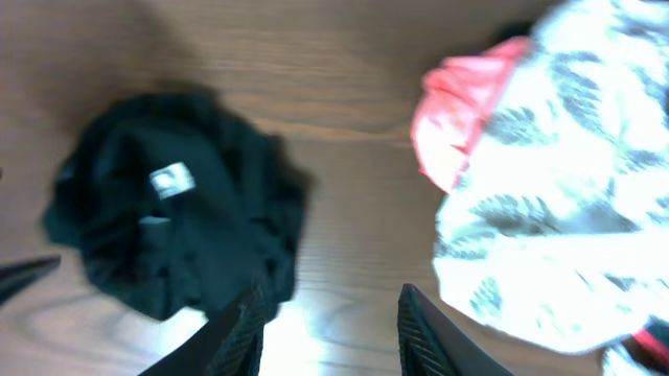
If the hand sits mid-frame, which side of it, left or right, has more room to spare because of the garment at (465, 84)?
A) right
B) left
B

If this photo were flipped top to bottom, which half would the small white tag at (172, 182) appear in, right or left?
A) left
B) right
A

